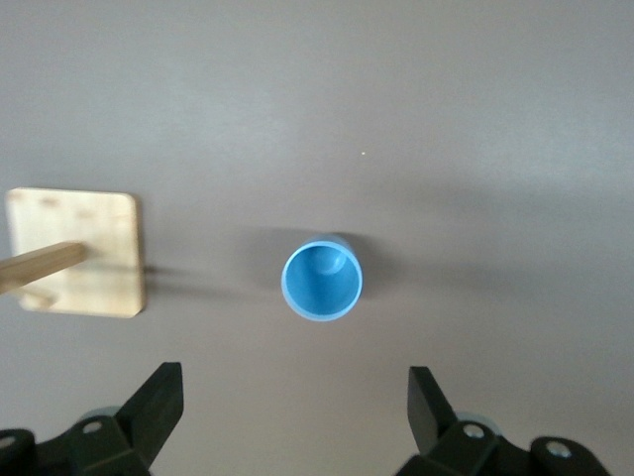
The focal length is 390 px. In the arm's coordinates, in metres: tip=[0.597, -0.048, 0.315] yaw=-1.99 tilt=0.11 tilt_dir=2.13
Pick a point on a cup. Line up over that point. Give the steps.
Cup: pixel (322, 277)
Where the gripper would land: (326, 248)
Error right in the image ≈ -0.006 m
Error up in the image ≈ -0.036 m
Image right, in the arm's axes = (cos(yaw), sin(yaw)) = (cos(-1.99), sin(-1.99)) = (-0.407, -0.913)
Image up, in the arm's axes = (-sin(yaw), cos(yaw)) = (0.913, -0.407)
Move = error right × image right + error up × image up = -0.006 × (-0.407, -0.913) + (-0.036) × (0.913, -0.407) = (-0.030, 0.020) m
Target = tip + move = (0.597, -0.048) + (-0.030, 0.020) = (0.567, -0.028) m
Length of the move = √((-0.030)² + 0.020²) = 0.036 m
Lined up before the move (within 0.02 m)? 0.036 ≥ 0.02, so no
